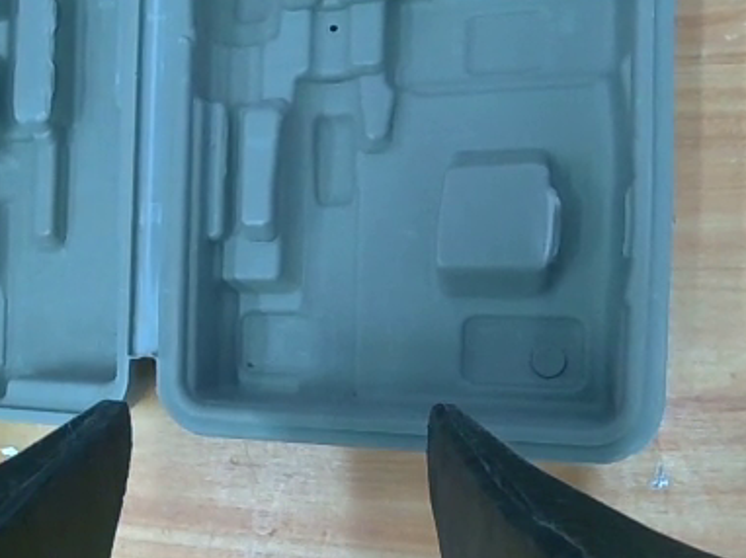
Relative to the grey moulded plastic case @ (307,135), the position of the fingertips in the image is lower.
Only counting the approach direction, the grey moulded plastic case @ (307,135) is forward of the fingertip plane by 86 mm.
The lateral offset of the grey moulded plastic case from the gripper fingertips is 6 mm to the right.
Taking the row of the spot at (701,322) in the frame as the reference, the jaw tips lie below it.
